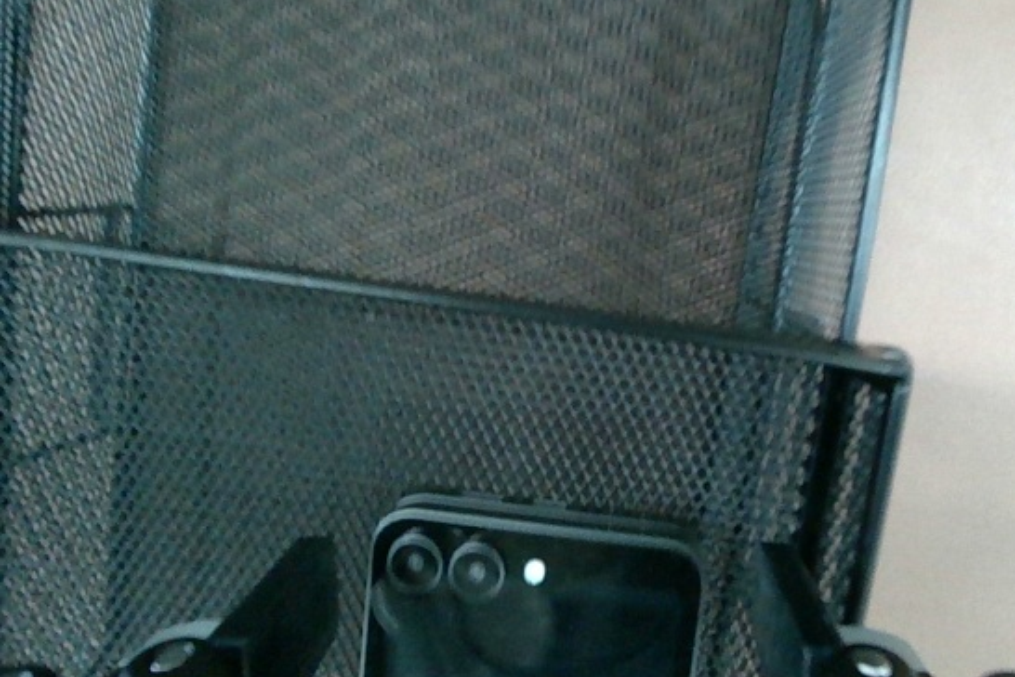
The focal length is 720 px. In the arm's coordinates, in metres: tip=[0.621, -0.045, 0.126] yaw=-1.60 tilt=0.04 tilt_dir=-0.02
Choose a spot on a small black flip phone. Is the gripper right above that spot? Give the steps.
Small black flip phone: pixel (536, 657)
Going straight down, the gripper lands at: (552, 560)
Offset right in the picture ≈ -0.003 m
Offset up in the picture ≈ -0.016 m
Picture right, in the arm's axes = (cos(yaw), sin(yaw)) = (cos(-1.60), sin(-1.60)) = (-0.029, -1.000)
Picture up, in the arm's axes = (-sin(yaw), cos(yaw)) = (1.000, -0.029)
Move = offset right × picture right + offset up × picture up = -0.003 × (-0.029, -1.000) + (-0.016) × (1.000, -0.029) = (-0.016, 0.003) m
New position = tip + move = (0.621, -0.045) + (-0.016, 0.003) = (0.605, -0.042) m
Length of the move = √((-0.016)² + 0.003²) = 0.016 m
Lined up (within 0.02 m)? 0.016 < 0.02, so yes
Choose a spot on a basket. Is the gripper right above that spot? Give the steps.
Basket: pixel (465, 131)
Going straight down, the gripper lands at: (552, 560)
Offset right in the picture ≈ -0.038 m
Offset up in the picture ≈ 0.115 m
Picture right, in the arm's axes = (cos(yaw), sin(yaw)) = (cos(-1.60), sin(-1.60)) = (-0.029, -1.000)
Picture up, in the arm's axes = (-sin(yaw), cos(yaw)) = (1.000, -0.029)
Move = offset right × picture right + offset up × picture up = -0.038 × (-0.029, -1.000) + 0.115 × (1.000, -0.029) = (0.116, 0.035) m
New position = tip + move = (0.621, -0.045) + (0.116, 0.035) = (0.737, -0.010) m
Length of the move = √(0.116² + 0.035²) = 0.121 m
Lined up (within 0.02 m)? 0.121 ≥ 0.02, so no
